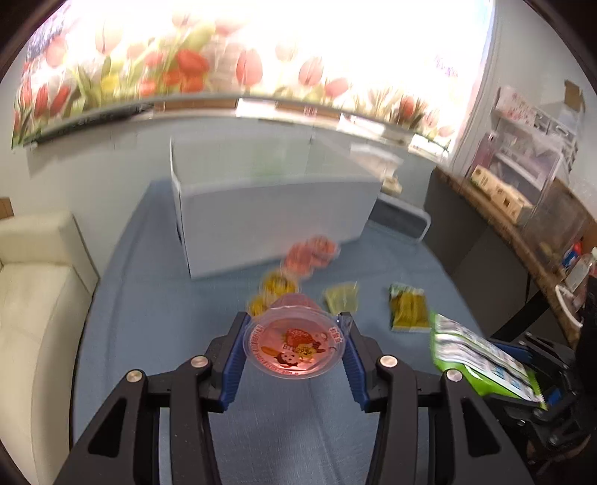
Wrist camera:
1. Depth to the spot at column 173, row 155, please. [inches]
Approximately 12.7 in.
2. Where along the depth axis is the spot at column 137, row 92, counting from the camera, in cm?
Looks like 31.6 cm.
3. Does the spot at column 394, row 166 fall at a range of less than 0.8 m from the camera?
Yes
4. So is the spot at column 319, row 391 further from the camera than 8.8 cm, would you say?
Yes
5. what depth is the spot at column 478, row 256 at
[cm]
Roughly 105.7 cm from the viewpoint.
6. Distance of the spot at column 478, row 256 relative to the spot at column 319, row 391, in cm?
Approximately 138.5 cm.
